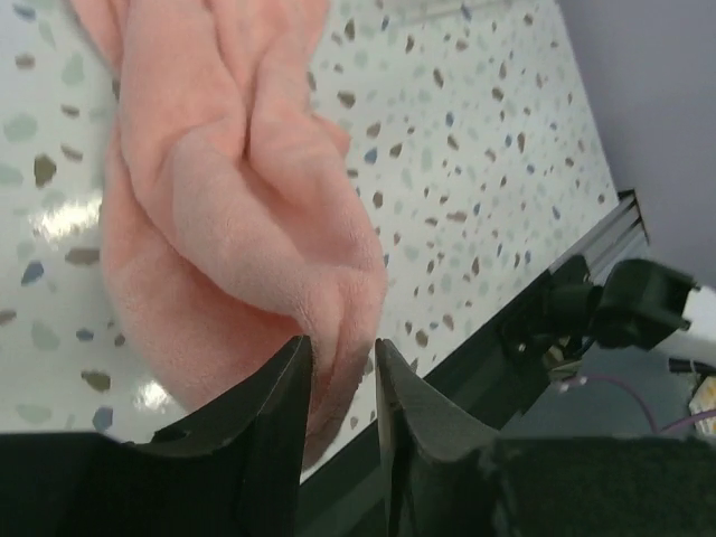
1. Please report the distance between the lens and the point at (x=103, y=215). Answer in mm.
281
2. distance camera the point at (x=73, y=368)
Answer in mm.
279
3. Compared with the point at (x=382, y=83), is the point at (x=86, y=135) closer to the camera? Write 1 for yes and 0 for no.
1
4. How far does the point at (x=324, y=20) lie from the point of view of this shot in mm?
396
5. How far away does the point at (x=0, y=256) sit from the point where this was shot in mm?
261
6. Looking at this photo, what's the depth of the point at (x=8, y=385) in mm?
260
